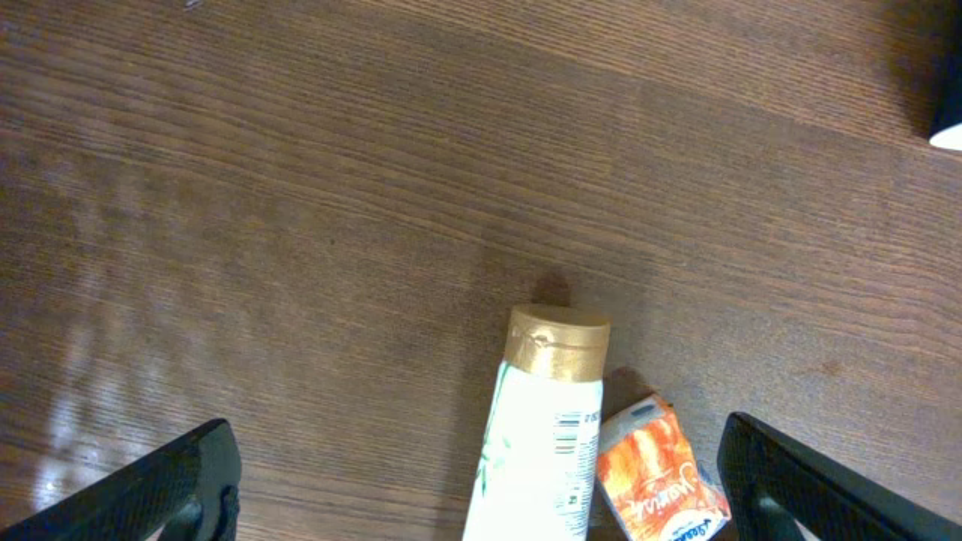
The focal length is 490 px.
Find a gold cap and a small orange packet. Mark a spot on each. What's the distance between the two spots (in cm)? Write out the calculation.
Gold cap: at (556, 347), depth ≈ 21.6 cm
Small orange packet: at (669, 505), depth ≈ 24.4 cm
Gap in the image plane ≈ 10.4 cm
Depth gap = 24.4 - 21.6 = 2.8 cm
Straight-line distance = sqrt(gap in the image plane^2 + depth gap^2) = sqrt(10.4^2 + 2.8^2) = 10.8 cm
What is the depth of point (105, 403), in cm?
25.3
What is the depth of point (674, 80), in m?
0.254
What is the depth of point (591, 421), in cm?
22.4
